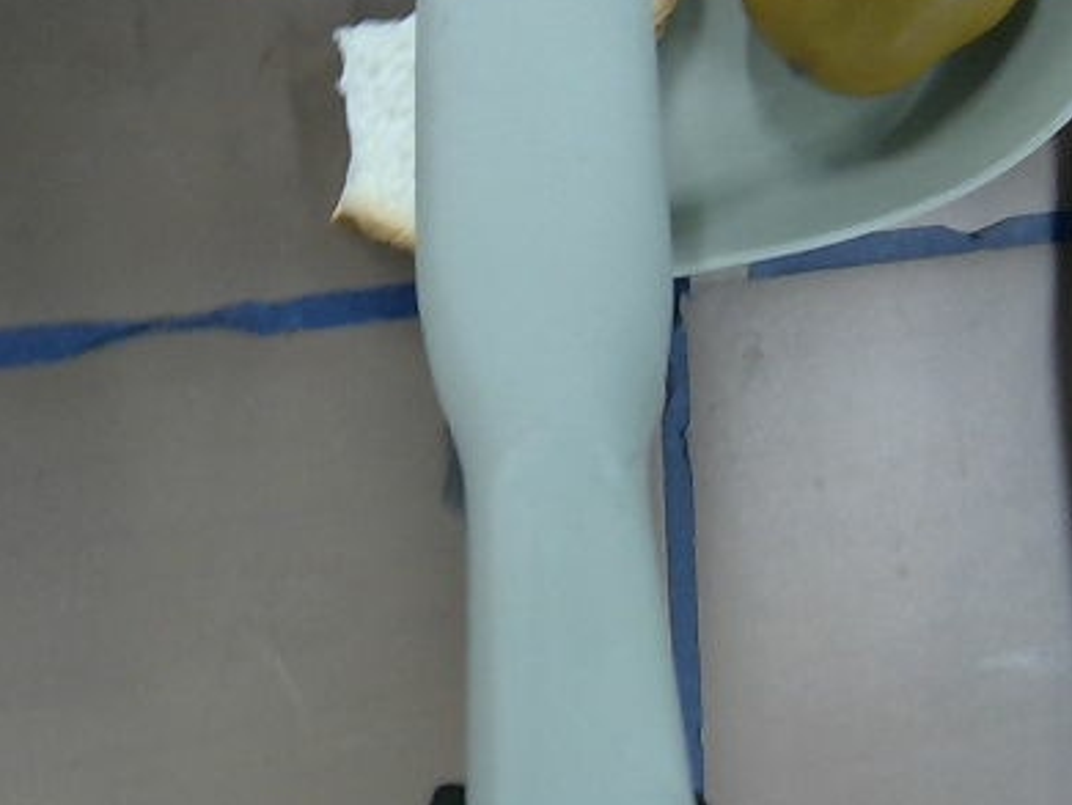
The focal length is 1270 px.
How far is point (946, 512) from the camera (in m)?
0.431
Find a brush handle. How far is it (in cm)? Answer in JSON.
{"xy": [542, 193], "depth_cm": 14.5}
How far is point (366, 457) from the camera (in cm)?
35.6
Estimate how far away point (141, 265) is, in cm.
32.6
